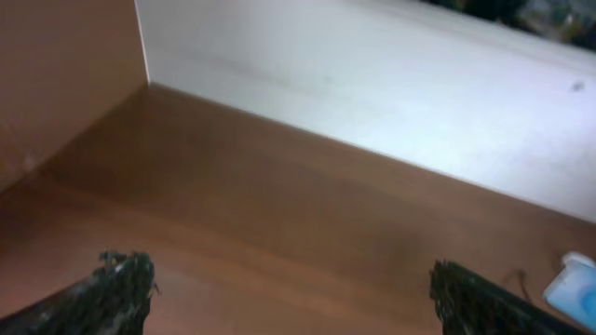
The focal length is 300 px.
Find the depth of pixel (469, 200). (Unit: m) 0.822
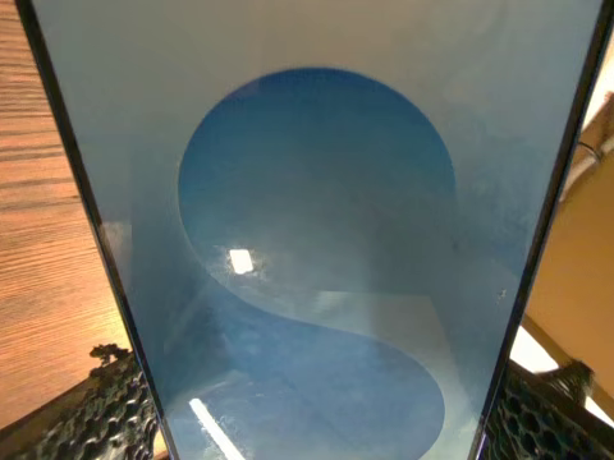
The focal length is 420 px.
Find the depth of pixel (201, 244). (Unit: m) 0.072
